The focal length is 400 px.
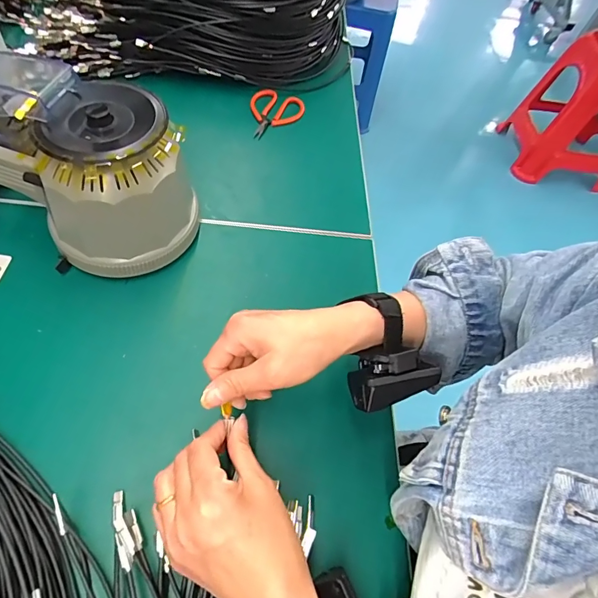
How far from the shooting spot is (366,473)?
365 mm

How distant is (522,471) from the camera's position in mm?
225

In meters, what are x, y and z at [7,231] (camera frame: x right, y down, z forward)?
(-0.334, -0.077, 0.417)

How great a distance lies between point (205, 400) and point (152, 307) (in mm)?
157

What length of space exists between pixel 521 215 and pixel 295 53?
176.4 centimetres

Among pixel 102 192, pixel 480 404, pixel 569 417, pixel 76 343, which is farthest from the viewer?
pixel 76 343

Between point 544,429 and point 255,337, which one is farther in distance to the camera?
point 255,337

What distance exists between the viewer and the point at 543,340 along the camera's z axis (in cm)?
24.4

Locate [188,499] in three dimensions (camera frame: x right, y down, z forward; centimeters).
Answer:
(-6.7, 11.8, 23.7)

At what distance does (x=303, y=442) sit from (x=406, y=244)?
5.843 ft

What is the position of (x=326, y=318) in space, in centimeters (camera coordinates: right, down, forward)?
(1.8, 1.4, 30.2)

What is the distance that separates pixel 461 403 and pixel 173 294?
28.8 cm

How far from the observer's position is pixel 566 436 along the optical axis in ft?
0.721

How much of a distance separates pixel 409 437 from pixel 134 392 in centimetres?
31.8

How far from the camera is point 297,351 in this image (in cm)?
28.5

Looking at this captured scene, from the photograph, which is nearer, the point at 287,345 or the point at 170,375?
the point at 287,345

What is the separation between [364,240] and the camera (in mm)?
499

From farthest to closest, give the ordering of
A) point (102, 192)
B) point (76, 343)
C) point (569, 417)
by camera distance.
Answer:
point (76, 343)
point (102, 192)
point (569, 417)

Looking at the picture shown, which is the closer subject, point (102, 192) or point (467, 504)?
point (467, 504)

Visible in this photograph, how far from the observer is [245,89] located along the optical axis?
2.013ft

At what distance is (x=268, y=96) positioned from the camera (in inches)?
24.44

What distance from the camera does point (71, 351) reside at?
0.368 m

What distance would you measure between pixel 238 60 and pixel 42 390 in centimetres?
53.8
